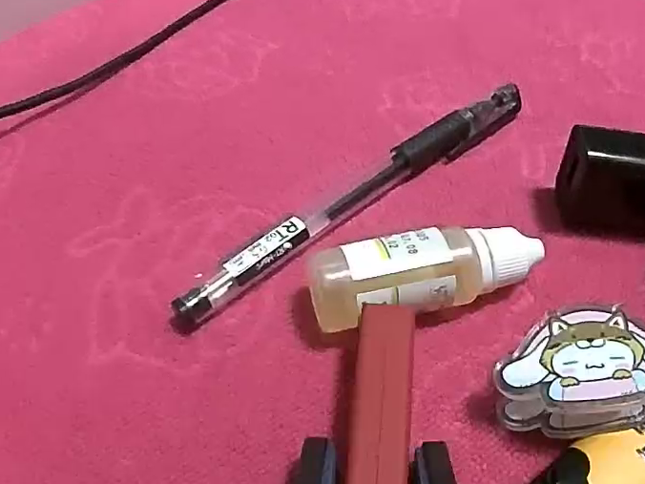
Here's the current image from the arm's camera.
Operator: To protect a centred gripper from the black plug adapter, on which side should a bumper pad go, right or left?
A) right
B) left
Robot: A
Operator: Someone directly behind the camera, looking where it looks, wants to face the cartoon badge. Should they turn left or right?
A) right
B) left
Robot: A
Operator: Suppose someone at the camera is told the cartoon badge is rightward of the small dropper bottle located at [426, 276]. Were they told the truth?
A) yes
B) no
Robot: A
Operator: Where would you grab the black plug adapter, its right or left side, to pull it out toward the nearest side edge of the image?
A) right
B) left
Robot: A
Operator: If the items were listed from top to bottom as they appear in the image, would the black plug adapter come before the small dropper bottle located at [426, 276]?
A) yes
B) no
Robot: A
